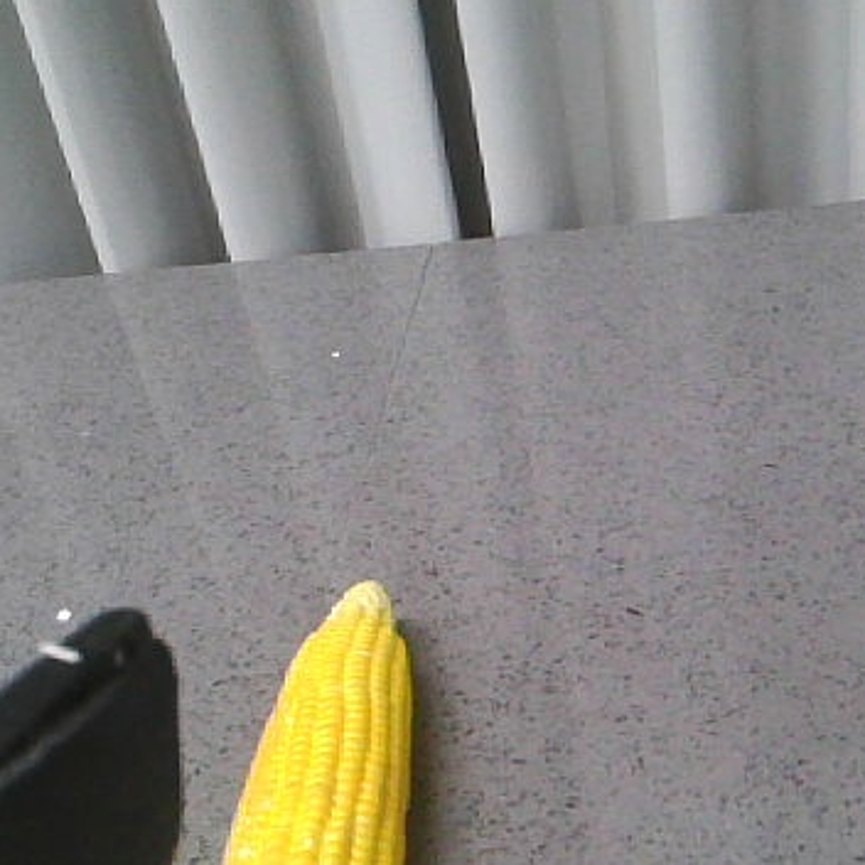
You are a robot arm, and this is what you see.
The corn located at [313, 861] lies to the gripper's left.
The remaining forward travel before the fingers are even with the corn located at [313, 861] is 0.154 metres.
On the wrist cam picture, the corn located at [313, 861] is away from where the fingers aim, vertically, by 0.166 metres down.
